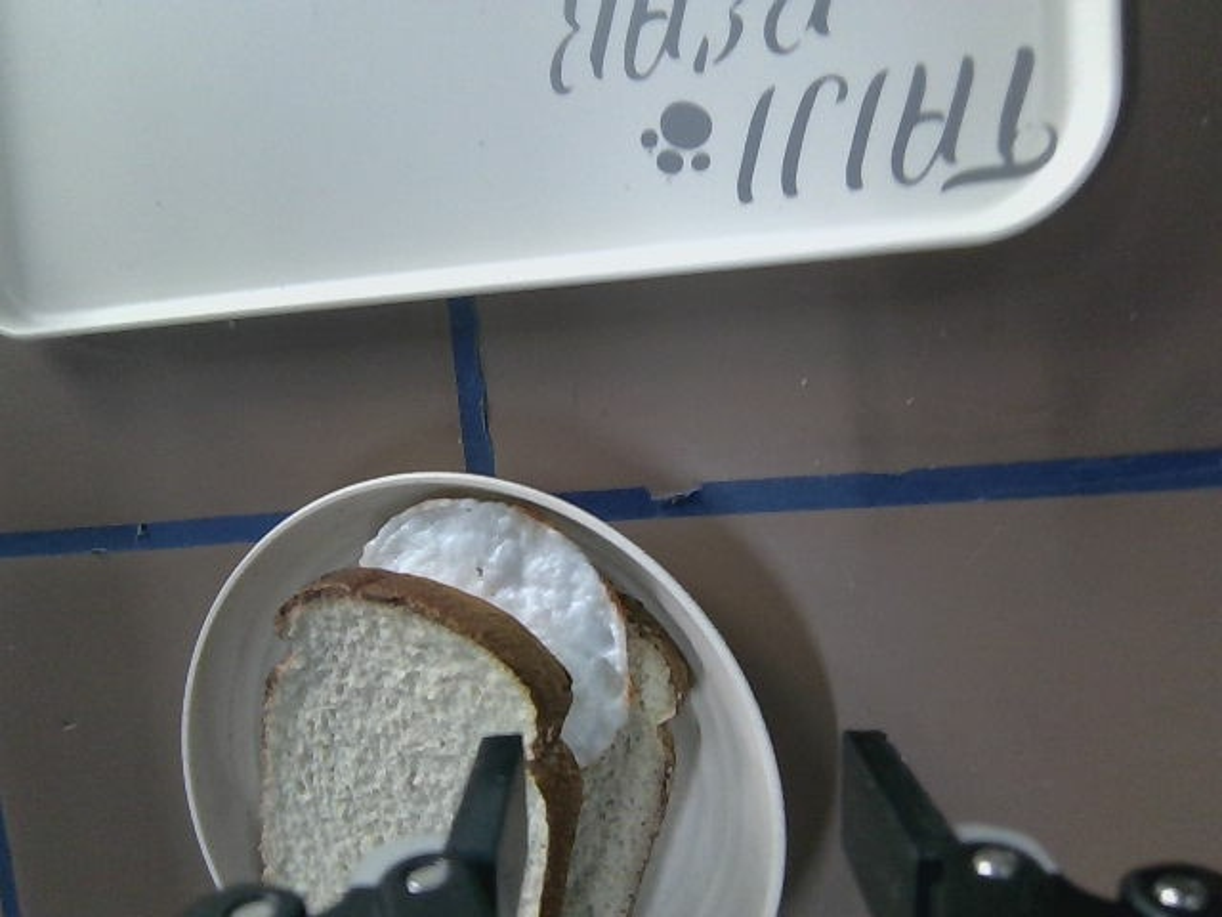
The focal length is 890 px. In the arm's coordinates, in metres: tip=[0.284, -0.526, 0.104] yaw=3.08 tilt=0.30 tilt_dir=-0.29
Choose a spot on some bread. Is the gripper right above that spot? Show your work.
Bread: pixel (405, 669)
Where the gripper would land: (761, 636)
Offset right in the picture ≈ -0.090 m
Offset up in the picture ≈ -0.002 m
Picture right, in the arm's axes = (cos(yaw), sin(yaw)) = (cos(3.08), sin(3.08)) = (-0.998, 0.062)
Picture up, in the arm's axes = (-sin(yaw), cos(yaw)) = (-0.062, -0.998)
Move = offset right · picture right + offset up · picture up = -0.090 · (-0.998, 0.062) + (-0.002) · (-0.062, -0.998) = (0.090, -0.004) m
Target = tip + move = (0.284, -0.526) + (0.090, -0.004) = (0.374, -0.530) m
Distance to move = √(0.090² + (-0.004)²) = 0.090 m
Lined up (within 0.02 m)? 0.090 ≥ 0.02, so no
